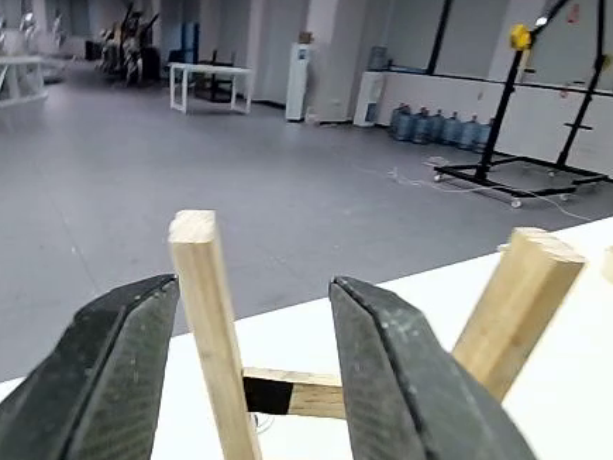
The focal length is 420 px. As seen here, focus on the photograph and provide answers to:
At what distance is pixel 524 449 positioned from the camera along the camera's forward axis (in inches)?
2.21

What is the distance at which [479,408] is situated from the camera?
0.193ft

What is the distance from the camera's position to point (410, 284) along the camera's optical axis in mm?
624

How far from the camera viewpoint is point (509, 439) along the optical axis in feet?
0.186

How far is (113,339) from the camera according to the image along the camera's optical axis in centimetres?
6.3

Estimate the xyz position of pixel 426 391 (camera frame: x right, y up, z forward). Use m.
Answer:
(0.016, -0.022, 0.059)

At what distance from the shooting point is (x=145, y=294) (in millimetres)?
77

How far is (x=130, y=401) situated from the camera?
6.5cm

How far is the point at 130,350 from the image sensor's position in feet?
0.218

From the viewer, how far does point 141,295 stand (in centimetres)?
7.6
